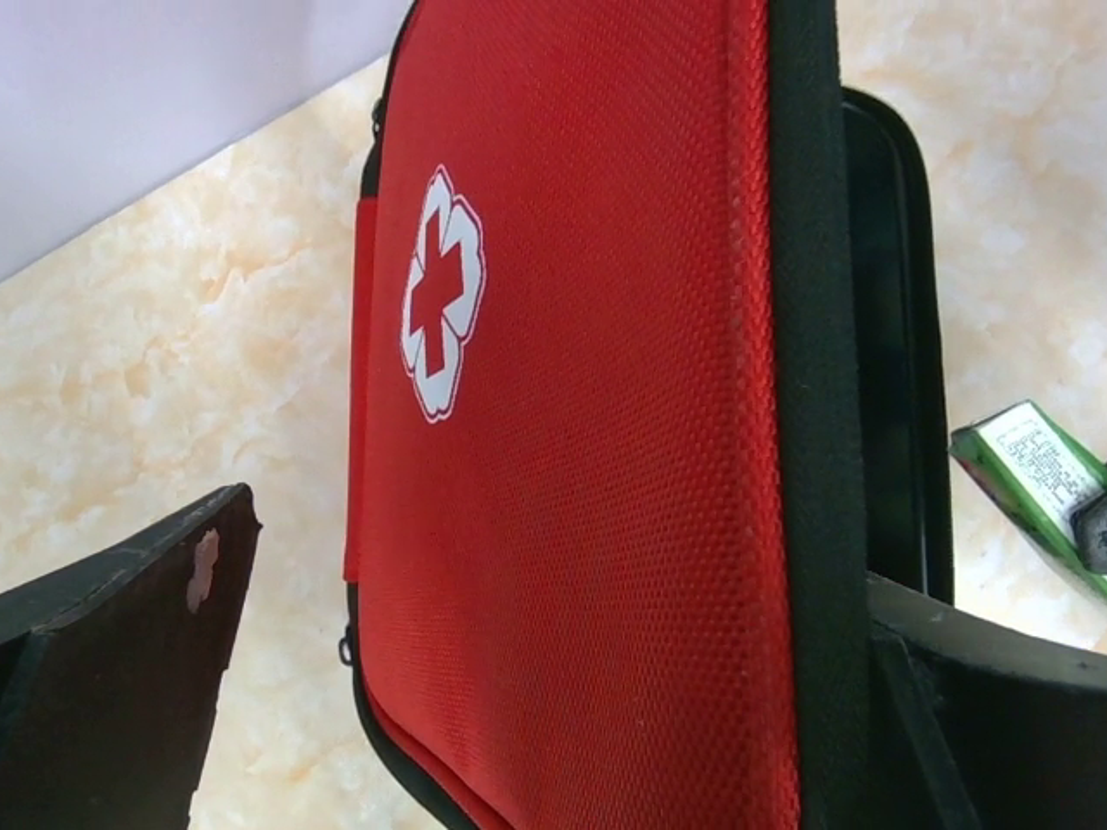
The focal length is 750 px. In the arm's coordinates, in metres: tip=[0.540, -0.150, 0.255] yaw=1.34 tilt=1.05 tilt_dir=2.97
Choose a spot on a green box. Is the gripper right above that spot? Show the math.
Green box: pixel (1024, 459)
Spot straight below the gripper: (463, 512)
Gap right in the image: about 0.131 m
Gap up in the image: about 0.014 m
Image right, in the arm's axes = (cos(yaw), sin(yaw)) = (cos(1.34), sin(1.34)) = (0.229, 0.973)
Image up, in the arm's axes = (-sin(yaw), cos(yaw)) = (-0.973, 0.229)
Move = gap right * image right + gap up * image up = 0.131 * (0.229, 0.973) + 0.014 * (-0.973, 0.229) = (0.016, 0.131) m
New position = tip + move = (0.540, -0.150) + (0.016, 0.131) = (0.556, -0.019) m
Distance to move = sqrt(0.016^2 + 0.131^2) = 0.132 m
Lined up (within 0.02 m)? 0.132 >= 0.02, so no
